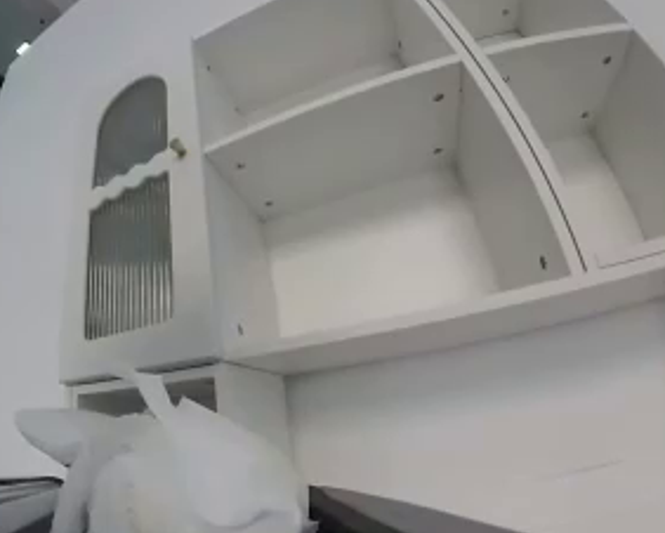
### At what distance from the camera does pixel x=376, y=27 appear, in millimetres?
715 millimetres

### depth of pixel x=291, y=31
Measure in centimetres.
67.8 centimetres

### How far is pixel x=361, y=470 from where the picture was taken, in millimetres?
540 millimetres

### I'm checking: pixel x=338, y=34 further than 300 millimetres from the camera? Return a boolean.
true

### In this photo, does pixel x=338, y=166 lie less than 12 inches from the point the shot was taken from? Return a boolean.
false

